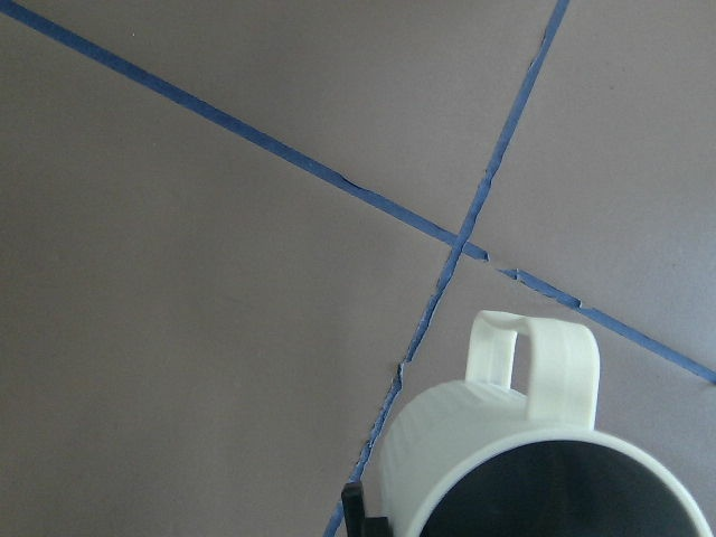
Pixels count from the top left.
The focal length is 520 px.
Along the camera's viewing axis, pixel (424, 73) is 0.409 metres out.
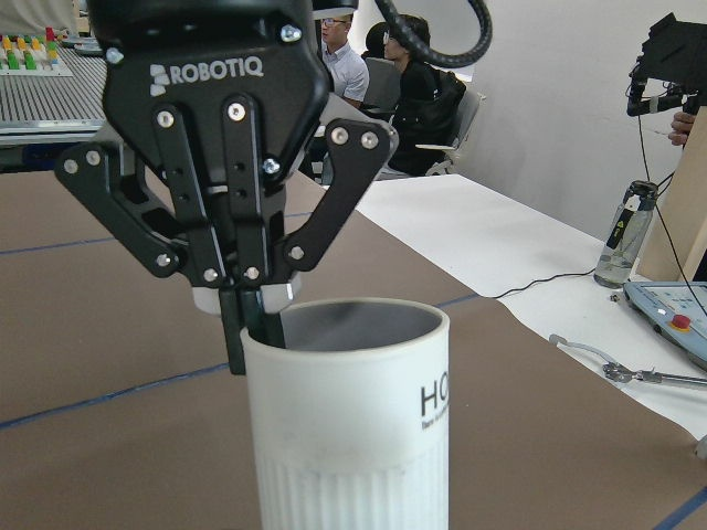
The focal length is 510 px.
Along the camera's viewing axis, pixel (218, 66) is 0.189 metres out.
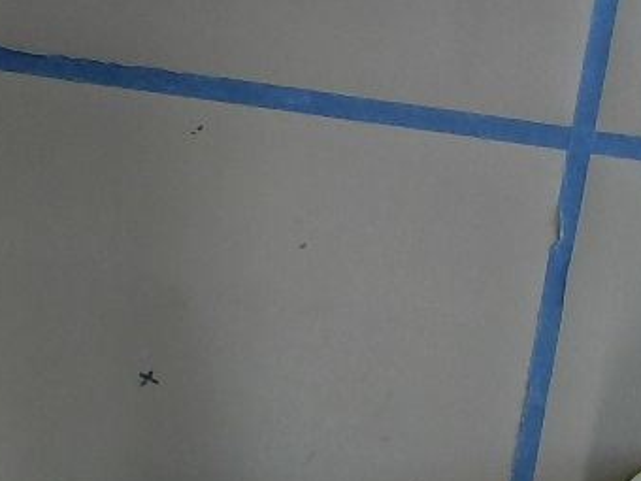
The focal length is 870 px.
Along the camera's viewing axis, pixel (491, 227) is 0.367 metres out.
